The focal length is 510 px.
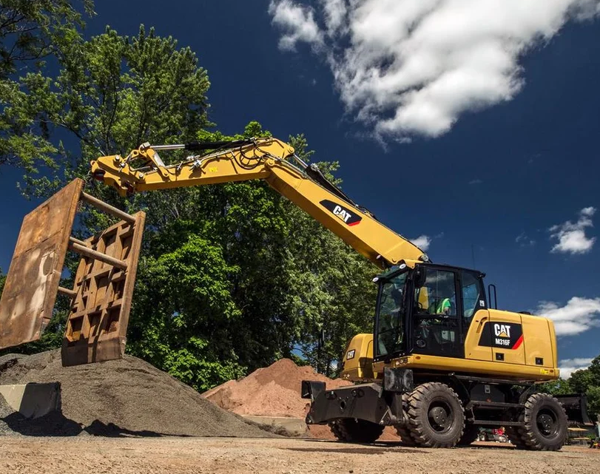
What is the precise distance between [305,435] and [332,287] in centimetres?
1667

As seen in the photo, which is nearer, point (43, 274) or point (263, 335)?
point (43, 274)

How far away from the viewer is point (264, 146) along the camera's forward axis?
12.2 metres

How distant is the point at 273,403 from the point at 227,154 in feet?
29.9

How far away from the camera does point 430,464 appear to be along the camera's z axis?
242 inches

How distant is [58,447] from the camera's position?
259 inches

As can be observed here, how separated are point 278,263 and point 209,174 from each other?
46.1 feet

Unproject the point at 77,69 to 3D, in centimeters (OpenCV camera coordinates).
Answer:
(-1047, -789, 2362)

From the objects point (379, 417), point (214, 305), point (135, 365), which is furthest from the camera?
point (214, 305)

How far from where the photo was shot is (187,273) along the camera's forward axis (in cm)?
2162

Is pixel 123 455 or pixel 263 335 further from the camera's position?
pixel 263 335

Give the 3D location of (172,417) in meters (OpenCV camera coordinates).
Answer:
(-3.10, 4.37, 12.32)

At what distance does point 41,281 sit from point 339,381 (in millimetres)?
13100

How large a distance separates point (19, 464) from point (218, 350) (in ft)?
61.3

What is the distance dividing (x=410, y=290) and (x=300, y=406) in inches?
323

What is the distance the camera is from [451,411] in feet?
32.5

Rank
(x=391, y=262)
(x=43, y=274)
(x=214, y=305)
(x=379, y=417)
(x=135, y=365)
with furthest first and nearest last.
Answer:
(x=214, y=305), (x=135, y=365), (x=391, y=262), (x=379, y=417), (x=43, y=274)

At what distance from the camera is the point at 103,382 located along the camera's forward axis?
12464 mm

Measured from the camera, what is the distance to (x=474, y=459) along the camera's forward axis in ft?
23.1

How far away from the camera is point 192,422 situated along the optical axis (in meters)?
12.5

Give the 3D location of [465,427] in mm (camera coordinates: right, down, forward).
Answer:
(3482, 4014, 10867)

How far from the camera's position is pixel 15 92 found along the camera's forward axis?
1598cm

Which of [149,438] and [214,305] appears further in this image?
[214,305]
